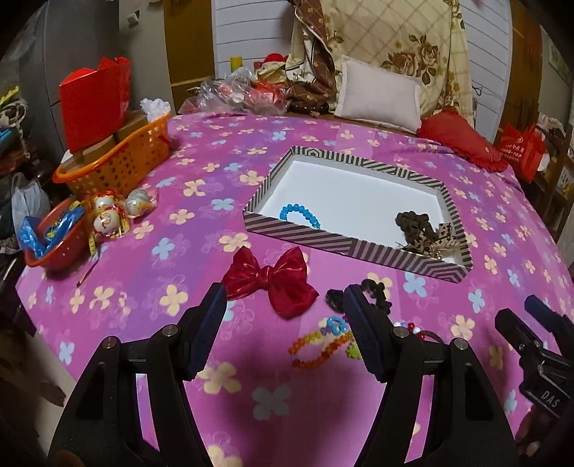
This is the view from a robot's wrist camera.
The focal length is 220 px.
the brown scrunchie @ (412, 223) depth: 293 mm
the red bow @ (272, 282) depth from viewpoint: 236 mm
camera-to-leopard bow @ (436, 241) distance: 269 mm
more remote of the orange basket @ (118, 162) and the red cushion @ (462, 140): the red cushion
